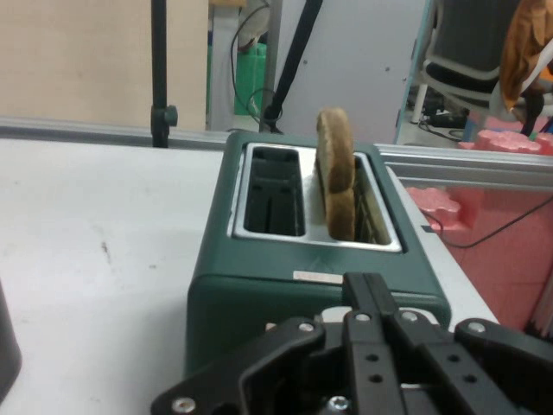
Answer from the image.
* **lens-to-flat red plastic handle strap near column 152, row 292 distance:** Not in the image.
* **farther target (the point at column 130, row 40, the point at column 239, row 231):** The point at column 130, row 40.
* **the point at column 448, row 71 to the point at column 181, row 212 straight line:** 134.0 cm.
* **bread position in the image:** column 336, row 173
